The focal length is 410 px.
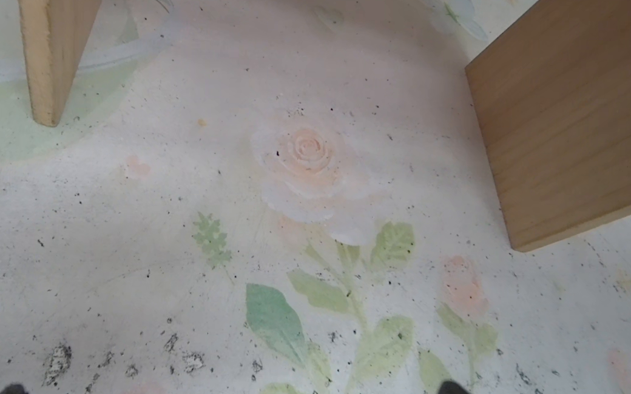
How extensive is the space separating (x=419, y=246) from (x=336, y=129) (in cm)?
10.8

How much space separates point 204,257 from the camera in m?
0.247

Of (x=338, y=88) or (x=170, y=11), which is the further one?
(x=338, y=88)

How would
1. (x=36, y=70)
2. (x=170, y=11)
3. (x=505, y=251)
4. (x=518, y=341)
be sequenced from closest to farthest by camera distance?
(x=36, y=70)
(x=170, y=11)
(x=518, y=341)
(x=505, y=251)

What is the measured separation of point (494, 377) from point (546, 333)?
0.072 m

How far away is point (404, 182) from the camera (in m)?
0.362

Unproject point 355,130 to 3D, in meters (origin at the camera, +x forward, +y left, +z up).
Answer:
(0.361, -0.029, 0.054)

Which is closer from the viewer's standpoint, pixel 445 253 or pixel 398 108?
pixel 445 253

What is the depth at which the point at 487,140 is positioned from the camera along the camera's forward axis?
1.440 ft

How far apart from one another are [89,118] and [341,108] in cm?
20.8

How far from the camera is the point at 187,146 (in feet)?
0.896

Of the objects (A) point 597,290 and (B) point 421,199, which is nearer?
(B) point 421,199

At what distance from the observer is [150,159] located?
0.255 metres

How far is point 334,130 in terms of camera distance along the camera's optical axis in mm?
349

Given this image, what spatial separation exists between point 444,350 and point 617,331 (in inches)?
7.58

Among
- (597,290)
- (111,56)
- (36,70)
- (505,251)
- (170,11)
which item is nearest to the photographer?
(36,70)

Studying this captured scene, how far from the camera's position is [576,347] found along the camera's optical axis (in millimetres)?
377

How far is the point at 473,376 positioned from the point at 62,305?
0.270 m

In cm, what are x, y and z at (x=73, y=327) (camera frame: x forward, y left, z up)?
(19.6, 12.7, -6.4)

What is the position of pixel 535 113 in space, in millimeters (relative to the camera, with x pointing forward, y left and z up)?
(398, -183, 70)

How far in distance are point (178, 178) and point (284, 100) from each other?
0.386 feet

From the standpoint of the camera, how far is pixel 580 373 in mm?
367

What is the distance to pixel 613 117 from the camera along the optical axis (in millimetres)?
342
